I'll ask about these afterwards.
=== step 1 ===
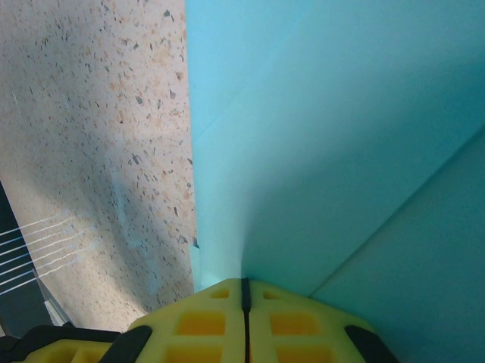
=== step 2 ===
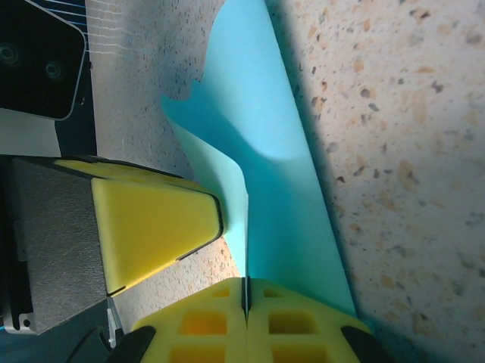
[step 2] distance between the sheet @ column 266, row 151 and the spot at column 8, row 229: 9.5 cm
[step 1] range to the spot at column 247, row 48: 6.6 cm
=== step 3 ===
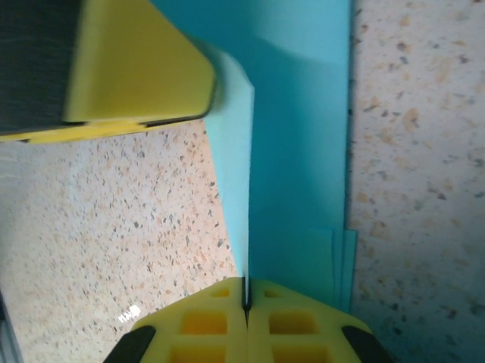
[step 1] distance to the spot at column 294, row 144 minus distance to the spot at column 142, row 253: -8.4 cm
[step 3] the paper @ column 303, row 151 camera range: 9.2 cm
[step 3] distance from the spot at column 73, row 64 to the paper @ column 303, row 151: 6.4 cm
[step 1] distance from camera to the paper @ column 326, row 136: 5.9 cm
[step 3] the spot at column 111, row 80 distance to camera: 6.8 cm
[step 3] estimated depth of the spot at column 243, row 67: 10.7 cm
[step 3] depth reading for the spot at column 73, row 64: 6.4 cm
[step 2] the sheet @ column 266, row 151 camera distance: 8.8 cm
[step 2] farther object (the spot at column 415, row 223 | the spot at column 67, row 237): The spot at column 67, row 237
